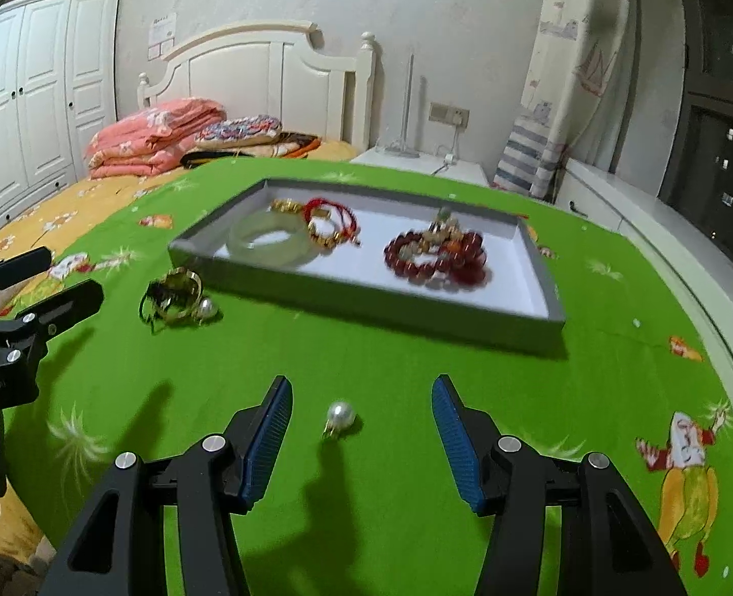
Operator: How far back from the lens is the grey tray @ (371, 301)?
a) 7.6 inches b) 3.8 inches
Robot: a)
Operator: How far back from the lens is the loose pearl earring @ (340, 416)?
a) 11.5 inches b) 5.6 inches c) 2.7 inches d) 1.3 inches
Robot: b)
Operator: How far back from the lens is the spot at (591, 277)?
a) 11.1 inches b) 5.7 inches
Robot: a)
